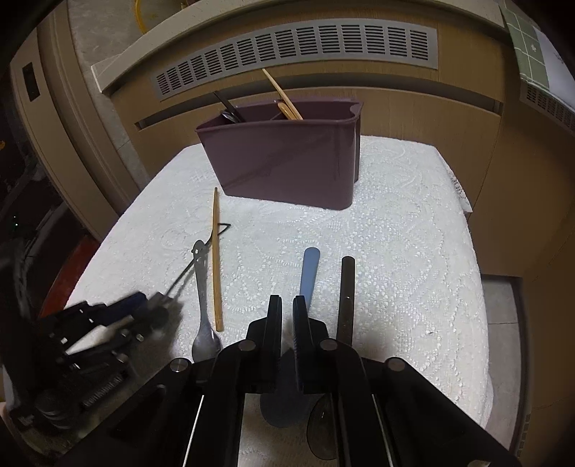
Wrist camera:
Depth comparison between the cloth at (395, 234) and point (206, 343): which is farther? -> cloth at (395, 234)
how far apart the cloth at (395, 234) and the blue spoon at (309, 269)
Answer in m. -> 0.098
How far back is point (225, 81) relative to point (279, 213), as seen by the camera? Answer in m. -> 0.086
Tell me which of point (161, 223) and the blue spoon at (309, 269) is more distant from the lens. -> point (161, 223)
